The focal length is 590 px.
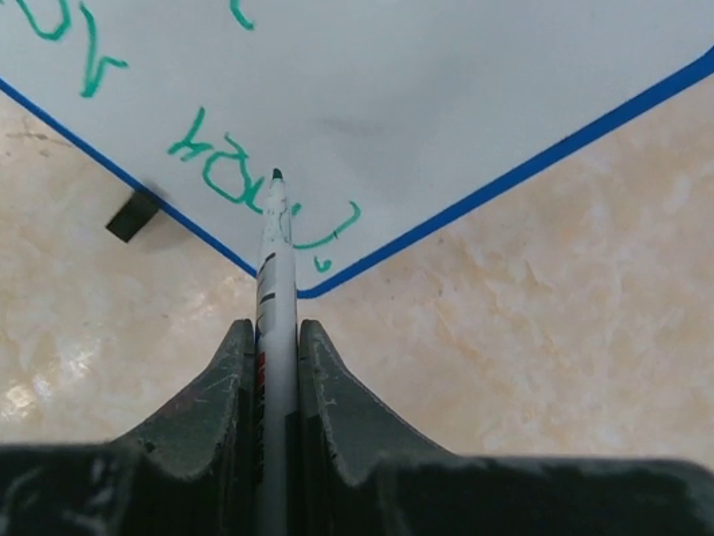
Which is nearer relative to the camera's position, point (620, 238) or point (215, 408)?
point (215, 408)

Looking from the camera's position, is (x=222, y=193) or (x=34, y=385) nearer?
(x=222, y=193)

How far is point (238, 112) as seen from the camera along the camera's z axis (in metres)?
0.21

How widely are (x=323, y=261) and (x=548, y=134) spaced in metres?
0.12

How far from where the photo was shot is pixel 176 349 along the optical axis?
11.79 inches

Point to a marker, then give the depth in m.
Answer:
(271, 242), 0.153 m

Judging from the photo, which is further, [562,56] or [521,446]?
[521,446]

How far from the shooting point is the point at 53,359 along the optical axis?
28.1 cm

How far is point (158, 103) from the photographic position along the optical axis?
0.709ft

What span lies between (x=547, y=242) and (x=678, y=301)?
0.353ft

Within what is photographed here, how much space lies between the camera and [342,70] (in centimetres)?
18.5

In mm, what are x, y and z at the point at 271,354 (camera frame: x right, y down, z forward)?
(-17, 17, 112)

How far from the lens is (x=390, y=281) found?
33.0 centimetres

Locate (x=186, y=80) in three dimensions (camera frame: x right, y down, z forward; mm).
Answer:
(-62, -68, 205)

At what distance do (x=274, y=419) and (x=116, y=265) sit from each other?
0.21 meters

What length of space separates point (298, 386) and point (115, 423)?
0.24 m

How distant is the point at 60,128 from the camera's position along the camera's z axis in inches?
9.50

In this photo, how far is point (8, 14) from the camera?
20.1 centimetres
